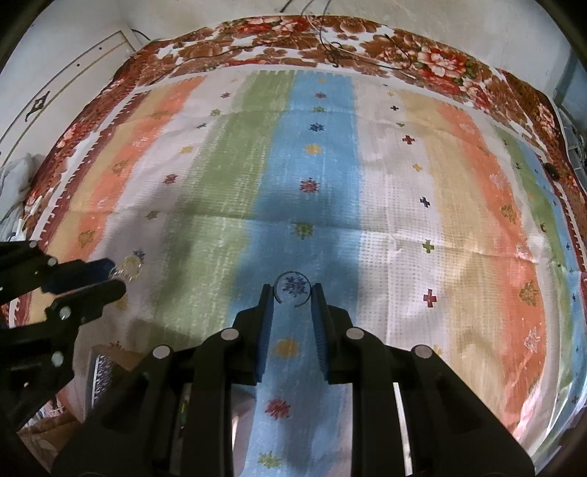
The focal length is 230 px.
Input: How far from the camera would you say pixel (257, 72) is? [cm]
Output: The range from the camera to pixel (257, 72) is 41.1 cm.
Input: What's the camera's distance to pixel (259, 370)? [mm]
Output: The z-distance from the camera to pixel (259, 370) is 72 mm.
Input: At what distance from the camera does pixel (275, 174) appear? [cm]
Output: In camera coordinates, pixel (275, 174) has a depth of 26.6 cm.
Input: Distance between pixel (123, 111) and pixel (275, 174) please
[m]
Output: The straight-line distance between pixel (123, 111) and pixel (275, 174) is 0.525 m.
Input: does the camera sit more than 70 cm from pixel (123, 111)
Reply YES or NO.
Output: NO
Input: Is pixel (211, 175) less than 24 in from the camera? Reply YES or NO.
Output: YES
